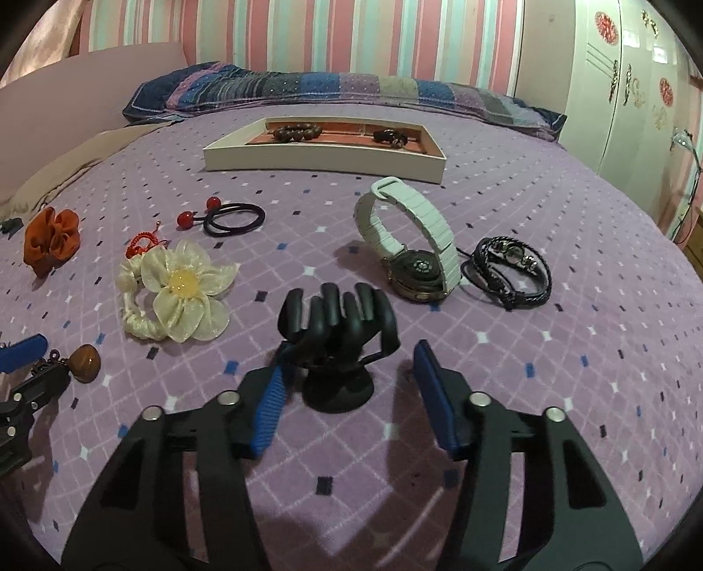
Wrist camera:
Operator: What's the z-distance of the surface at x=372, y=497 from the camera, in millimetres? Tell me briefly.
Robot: I'd estimate 83 millimetres.
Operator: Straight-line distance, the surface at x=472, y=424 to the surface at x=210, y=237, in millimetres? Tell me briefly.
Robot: 221 millimetres
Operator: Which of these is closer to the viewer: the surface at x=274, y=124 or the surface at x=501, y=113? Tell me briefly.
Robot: That's the surface at x=274, y=124.
